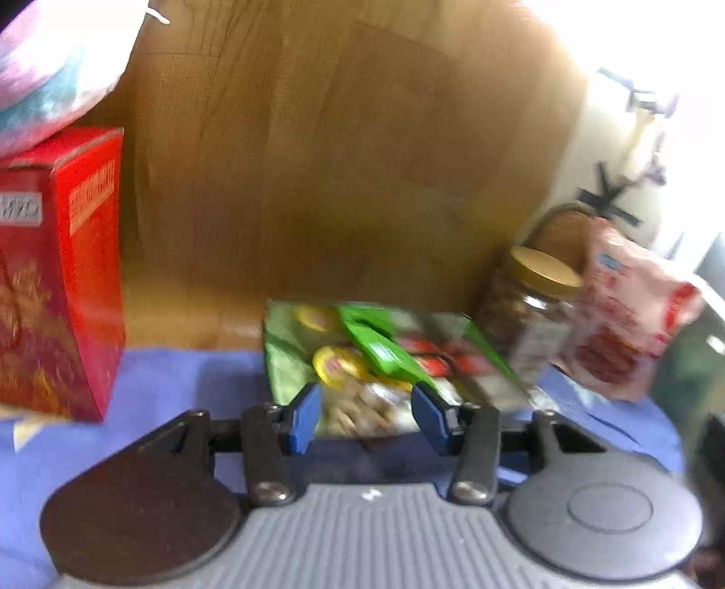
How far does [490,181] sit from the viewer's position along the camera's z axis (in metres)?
0.30

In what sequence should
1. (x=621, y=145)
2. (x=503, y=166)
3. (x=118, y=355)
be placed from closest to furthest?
(x=118, y=355), (x=503, y=166), (x=621, y=145)

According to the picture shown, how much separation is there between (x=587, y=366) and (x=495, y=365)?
0.795 feet

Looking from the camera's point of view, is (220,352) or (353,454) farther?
(220,352)

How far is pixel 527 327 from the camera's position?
1.078ft

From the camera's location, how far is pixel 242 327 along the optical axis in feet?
1.04

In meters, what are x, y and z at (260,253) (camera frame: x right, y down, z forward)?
(-0.099, -0.051, 0.286)

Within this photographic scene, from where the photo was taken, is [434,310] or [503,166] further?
[434,310]

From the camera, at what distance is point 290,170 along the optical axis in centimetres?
24.4

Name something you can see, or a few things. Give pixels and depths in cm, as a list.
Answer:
- green snack bag (391, 358): 25.1 cm

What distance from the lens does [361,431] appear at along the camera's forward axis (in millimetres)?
183

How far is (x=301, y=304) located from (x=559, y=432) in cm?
21.8

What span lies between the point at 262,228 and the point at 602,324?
43.7 centimetres

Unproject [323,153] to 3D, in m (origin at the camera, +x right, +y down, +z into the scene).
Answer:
(-0.038, -0.123, 0.243)

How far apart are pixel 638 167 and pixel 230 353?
1.774 feet

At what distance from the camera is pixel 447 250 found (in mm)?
347

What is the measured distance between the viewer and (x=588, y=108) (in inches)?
10.83

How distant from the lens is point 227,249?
27.2 cm
